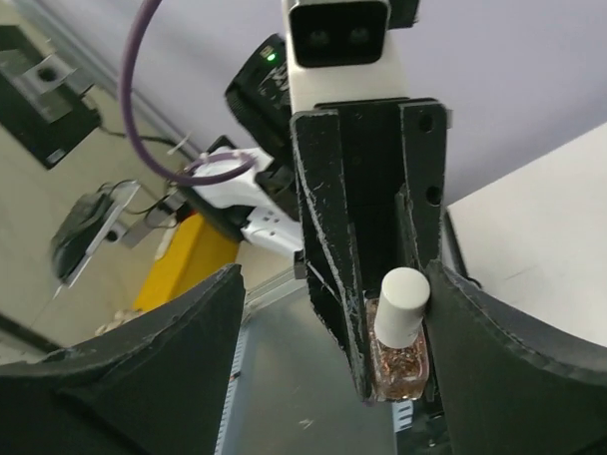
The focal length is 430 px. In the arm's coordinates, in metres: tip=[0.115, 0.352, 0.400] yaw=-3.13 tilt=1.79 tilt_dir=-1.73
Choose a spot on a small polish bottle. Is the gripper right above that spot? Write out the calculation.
Small polish bottle: pixel (392, 310)
Where the gripper would land: below the image
Offset right in the image: about 0.014 m
Offset up in the image: about -0.017 m (measured parallel to the ground, though from here the point appears above the landing spot)
Image right, in the arm's axes = (cos(yaw), sin(yaw)) = (cos(-3.13), sin(-3.13)) = (-1.000, -0.012)
Image up, in the arm's axes = (-sin(yaw), cos(yaw)) = (0.012, -1.000)
Move = offset right * image right + offset up * image up = 0.014 * (-1.000, -0.012) + (-0.017) * (0.012, -1.000) = (-0.014, 0.017) m
Target = tip + move = (0.115, 0.352) + (-0.014, 0.017) = (0.101, 0.369) m
Length of the move = sqrt((-0.014)^2 + 0.017^2) = 0.022 m
Lined up (within 0.02 m)? 0.022 >= 0.02, so no
